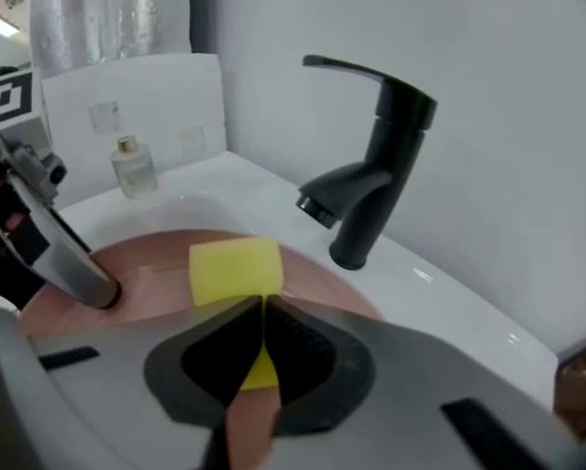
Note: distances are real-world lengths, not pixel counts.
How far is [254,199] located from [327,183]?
20.0 cm

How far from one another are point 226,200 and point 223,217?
38 mm

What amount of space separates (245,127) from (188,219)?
255 mm

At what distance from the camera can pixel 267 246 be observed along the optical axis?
12.6 centimetres

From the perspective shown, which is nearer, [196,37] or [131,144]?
[131,144]

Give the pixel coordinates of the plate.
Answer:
[172, 273]

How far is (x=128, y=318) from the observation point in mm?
93

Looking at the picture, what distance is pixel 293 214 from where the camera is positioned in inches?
10.38

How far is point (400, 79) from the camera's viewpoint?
0.522 feet

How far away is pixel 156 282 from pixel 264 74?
376mm

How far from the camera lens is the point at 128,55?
172mm

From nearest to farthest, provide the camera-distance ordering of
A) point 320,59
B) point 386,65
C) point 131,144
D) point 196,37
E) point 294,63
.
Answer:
point 320,59 < point 386,65 < point 131,144 < point 294,63 < point 196,37

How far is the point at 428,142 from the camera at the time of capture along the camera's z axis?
0.178 metres

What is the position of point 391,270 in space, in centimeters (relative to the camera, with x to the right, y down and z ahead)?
(11.6, 4.3, 21.2)

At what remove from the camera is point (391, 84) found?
0.300 ft

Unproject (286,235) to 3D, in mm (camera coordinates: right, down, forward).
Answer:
(-8, 0, 240)

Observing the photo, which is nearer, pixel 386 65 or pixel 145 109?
pixel 386 65

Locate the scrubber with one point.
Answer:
(234, 270)

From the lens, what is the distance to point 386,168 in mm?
130
